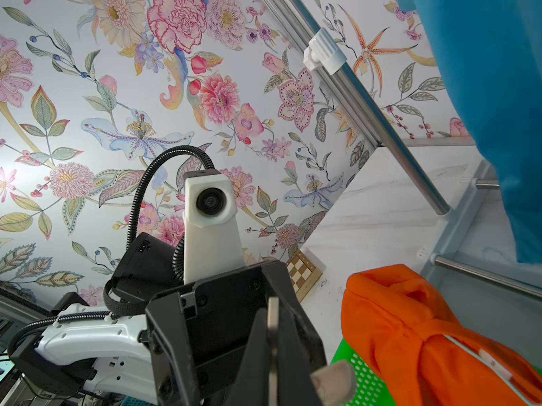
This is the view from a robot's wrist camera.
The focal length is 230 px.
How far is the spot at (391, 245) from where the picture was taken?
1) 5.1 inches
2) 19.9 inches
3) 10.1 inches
2) 19.9 inches
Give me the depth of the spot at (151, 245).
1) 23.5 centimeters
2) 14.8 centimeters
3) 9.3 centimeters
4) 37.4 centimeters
1) 23.5 centimeters
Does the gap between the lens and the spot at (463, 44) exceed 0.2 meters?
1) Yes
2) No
1) Yes
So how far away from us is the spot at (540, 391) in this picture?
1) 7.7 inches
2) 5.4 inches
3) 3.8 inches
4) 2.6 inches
1) 7.7 inches
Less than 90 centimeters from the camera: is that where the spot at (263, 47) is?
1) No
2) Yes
2) Yes
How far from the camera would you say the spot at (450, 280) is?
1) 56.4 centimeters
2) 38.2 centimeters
2) 38.2 centimeters
